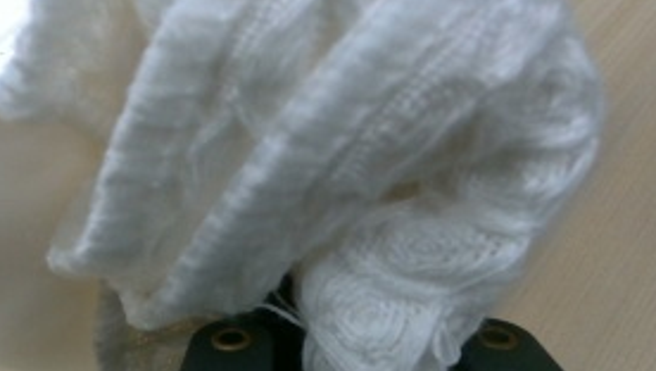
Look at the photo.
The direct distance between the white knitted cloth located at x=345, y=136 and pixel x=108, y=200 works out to three centimetres.
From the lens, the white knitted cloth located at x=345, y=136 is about six centimetres away.
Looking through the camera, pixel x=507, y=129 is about seven centimetres away.
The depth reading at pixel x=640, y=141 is twenty-one centimetres.
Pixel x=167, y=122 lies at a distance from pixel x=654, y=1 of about twenty-six centimetres.
